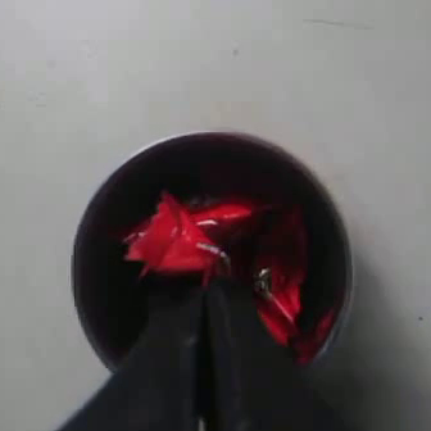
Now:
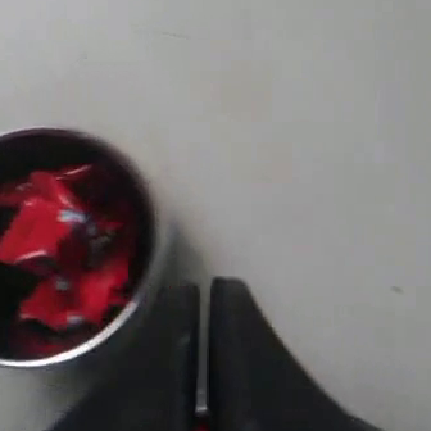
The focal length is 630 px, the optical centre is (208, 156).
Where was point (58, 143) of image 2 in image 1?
[229, 148]
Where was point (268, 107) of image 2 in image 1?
out of view
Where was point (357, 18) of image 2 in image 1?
out of view
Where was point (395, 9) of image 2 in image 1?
out of view
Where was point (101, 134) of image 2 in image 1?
[262, 134]
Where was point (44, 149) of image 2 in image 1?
[212, 154]
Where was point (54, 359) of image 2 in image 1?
hidden
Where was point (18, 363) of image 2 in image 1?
hidden
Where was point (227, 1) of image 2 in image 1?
out of view
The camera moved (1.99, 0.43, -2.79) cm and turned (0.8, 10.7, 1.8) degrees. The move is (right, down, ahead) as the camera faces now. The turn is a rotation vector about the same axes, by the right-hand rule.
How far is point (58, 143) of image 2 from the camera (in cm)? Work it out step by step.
Same point in image 1: (229, 148)
Lens distortion: small
Without the rotation = (229, 148) rotated by (-0.8, -10.7, -1.8) degrees = (110, 158)
Parallax in x = 110 − 58 = 52 px
Pixels from centre = 110 − 208 = -98 px
Depth = (focal length × move right − pixels from centre × move ahead) / parallax = (630 × 1.99 − (-98) × (-2.79)) / 52 = (1253.7 − 273.42) / 52 = 980.28 / 52 = 18.9 cm
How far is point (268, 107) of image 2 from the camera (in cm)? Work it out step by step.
Same point in image 1: out of view, so can't triangulate
Estimated depth ≈ 26.1 cm
